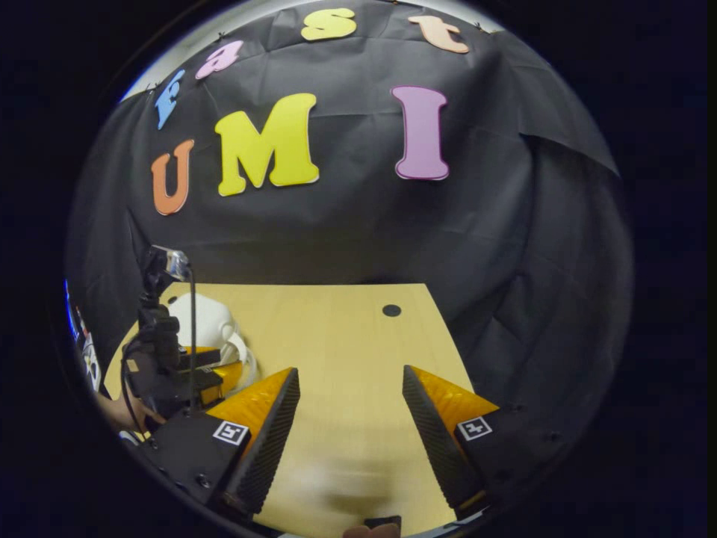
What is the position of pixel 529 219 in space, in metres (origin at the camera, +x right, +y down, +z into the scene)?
(0.666, -0.238, 0.770)

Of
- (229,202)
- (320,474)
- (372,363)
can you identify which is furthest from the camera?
(229,202)

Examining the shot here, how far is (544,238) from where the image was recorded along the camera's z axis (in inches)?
28.41

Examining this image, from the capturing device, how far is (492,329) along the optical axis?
3.320ft

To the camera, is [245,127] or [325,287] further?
[325,287]

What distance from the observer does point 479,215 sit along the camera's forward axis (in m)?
0.740

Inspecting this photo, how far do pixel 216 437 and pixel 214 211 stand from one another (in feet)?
2.765

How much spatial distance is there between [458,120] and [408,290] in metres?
0.683

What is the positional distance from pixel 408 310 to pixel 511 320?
22.01 inches

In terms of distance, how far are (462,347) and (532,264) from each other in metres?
0.558

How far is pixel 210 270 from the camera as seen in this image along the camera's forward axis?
824 millimetres

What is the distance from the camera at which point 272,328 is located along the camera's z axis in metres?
0.654

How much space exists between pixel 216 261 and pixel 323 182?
507mm

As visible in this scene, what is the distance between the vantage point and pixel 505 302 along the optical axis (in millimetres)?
945

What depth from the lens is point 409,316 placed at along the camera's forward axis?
28.03 inches

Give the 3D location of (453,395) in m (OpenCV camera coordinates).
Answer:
(0.050, 0.071, 0.102)

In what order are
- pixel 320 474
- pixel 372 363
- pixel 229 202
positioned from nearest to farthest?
1. pixel 320 474
2. pixel 372 363
3. pixel 229 202

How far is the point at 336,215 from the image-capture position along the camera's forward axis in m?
0.730

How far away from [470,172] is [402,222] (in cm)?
30.0

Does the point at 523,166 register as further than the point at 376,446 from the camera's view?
Yes

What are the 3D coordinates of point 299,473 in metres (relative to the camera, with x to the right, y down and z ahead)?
(-0.099, 0.402, 0.271)

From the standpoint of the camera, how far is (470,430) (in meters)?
0.066

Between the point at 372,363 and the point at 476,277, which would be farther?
the point at 476,277
